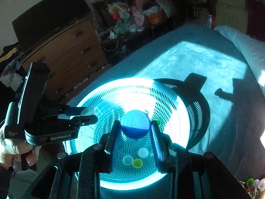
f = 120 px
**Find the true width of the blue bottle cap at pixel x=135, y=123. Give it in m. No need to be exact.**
Something like 0.03m.

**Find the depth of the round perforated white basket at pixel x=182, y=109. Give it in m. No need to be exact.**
Maybe 0.30m.

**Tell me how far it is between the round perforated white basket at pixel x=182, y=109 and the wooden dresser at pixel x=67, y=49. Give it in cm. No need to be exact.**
Just about 109cm.

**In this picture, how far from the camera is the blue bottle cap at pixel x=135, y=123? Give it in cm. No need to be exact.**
11cm from the camera.

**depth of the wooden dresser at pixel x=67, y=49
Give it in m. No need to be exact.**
The depth is 0.94m.

